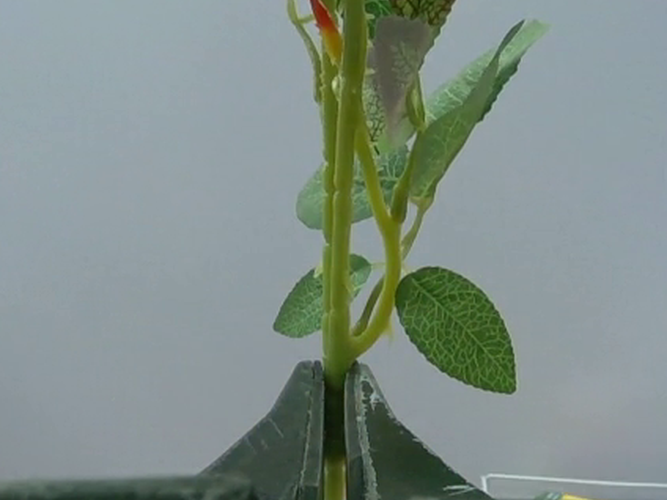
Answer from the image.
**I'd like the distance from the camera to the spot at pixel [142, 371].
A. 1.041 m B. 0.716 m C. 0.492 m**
B

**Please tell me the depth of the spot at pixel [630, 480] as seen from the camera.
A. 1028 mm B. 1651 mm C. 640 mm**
C

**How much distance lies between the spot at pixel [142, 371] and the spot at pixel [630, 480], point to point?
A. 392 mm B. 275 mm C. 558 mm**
C

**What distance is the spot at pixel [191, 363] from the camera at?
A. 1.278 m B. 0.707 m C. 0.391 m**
B

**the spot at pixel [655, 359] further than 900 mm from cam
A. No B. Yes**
A

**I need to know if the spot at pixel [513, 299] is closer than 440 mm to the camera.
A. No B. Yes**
A

